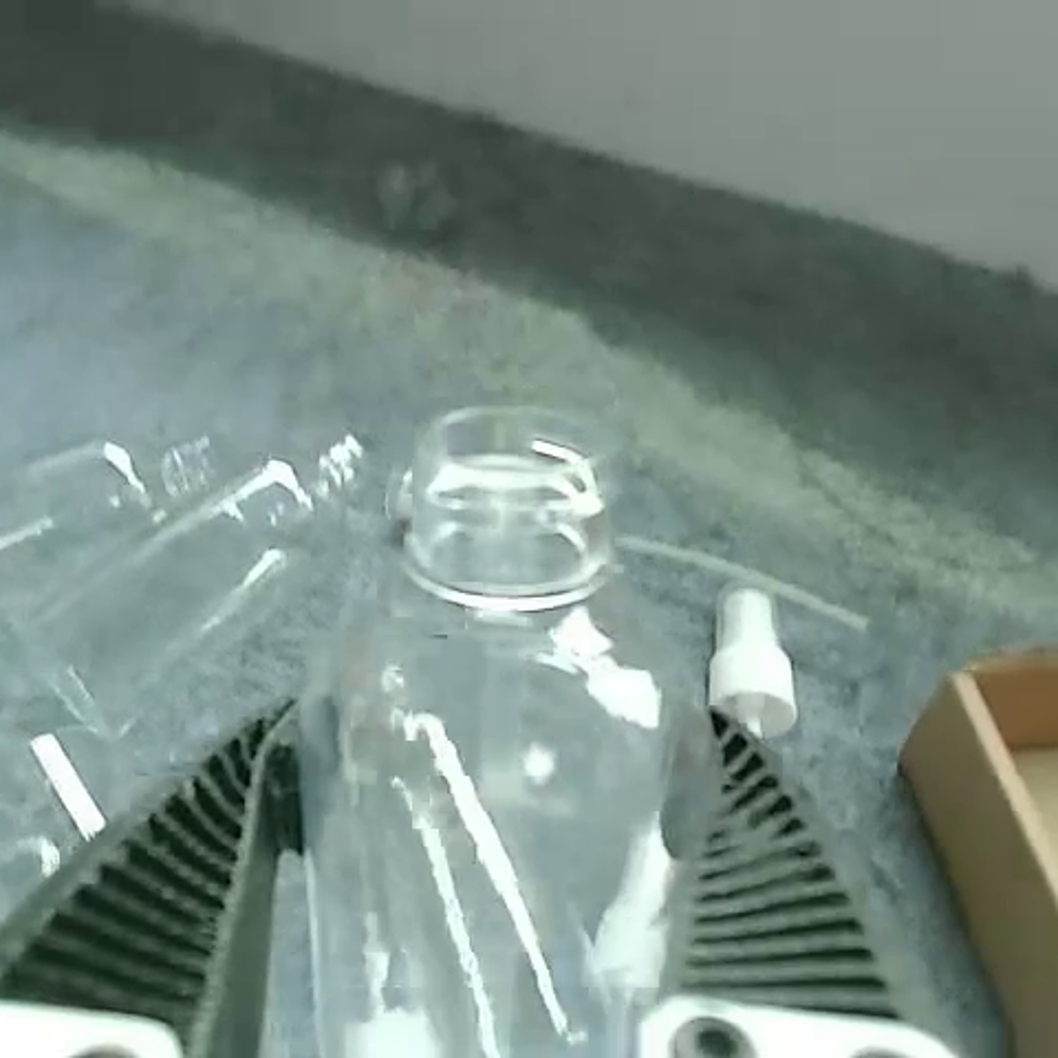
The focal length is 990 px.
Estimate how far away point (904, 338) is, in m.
0.394
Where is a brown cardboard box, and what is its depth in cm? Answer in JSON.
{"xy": [1052, 748], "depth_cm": 28.0}
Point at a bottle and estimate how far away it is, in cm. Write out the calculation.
Pixel: (508, 792)
Edges: (300, 732), (708, 732)
Size in the image = 708 − 300 = 408 px
Physical size ≈ 4.7 cm
Depth = focal length × physical size ÷ size in the image = 990 × 4.7 ÷ 408 = 11.4 cm
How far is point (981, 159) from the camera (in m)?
0.395
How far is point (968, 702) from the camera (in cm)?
24.4
